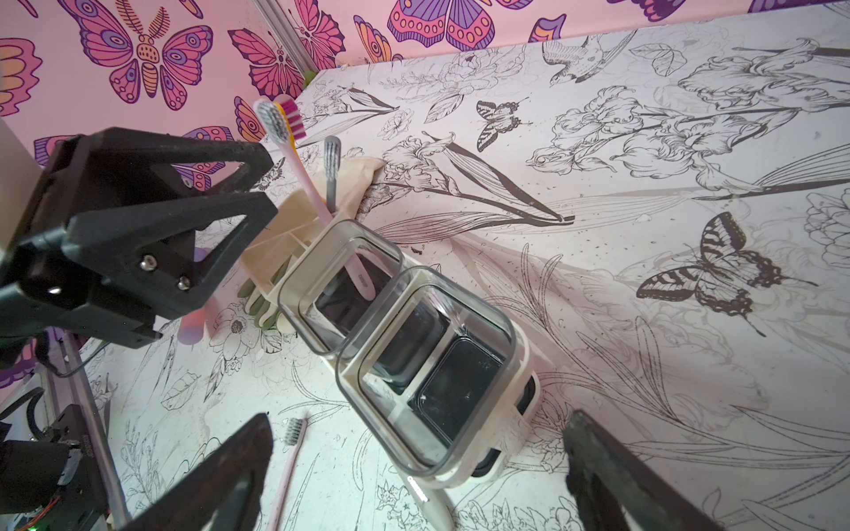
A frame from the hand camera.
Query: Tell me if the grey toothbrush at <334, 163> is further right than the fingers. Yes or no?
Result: no
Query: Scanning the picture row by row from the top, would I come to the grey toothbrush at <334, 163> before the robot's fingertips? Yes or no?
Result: yes
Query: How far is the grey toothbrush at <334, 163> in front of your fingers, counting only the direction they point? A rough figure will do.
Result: 5 in
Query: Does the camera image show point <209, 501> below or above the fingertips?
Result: below
